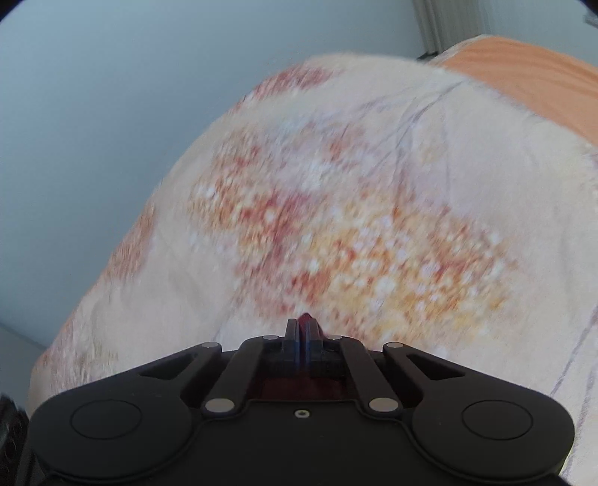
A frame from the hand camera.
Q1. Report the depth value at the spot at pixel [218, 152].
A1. 28.9 centimetres.

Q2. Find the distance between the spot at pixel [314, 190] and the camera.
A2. 21.6 centimetres.

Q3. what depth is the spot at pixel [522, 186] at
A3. 14.5 centimetres.

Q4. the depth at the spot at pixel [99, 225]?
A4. 92.1 centimetres.

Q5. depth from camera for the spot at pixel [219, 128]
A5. 31.1 centimetres.

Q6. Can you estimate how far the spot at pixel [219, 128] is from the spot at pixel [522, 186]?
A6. 32.5 centimetres.

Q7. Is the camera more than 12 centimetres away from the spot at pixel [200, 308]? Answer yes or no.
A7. Yes.

